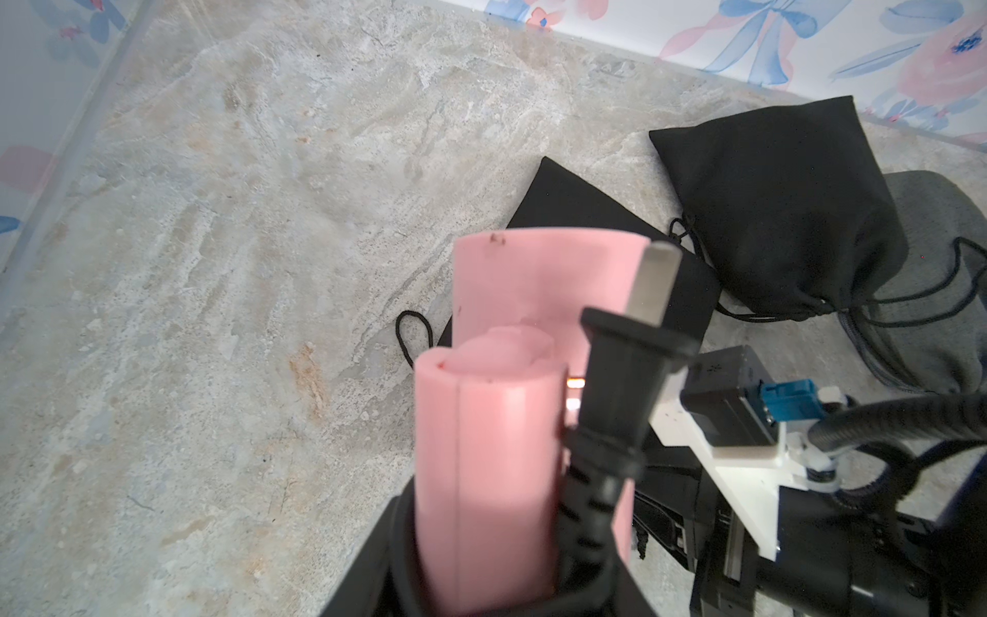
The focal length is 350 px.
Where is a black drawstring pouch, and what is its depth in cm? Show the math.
Location: (776, 176)
Endpoints: (756, 110), (813, 315)
Span in pixels = √((813 - 756)² + (315 - 110)²) = 213 px
Physical span ≈ 19.2 cm
Distance from the camera = focal length · physical span / span in pixels = 350 · 19.2 / 213 = 31.5 cm
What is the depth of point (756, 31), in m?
0.426
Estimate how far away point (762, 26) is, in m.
0.421
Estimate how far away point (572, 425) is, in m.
0.069
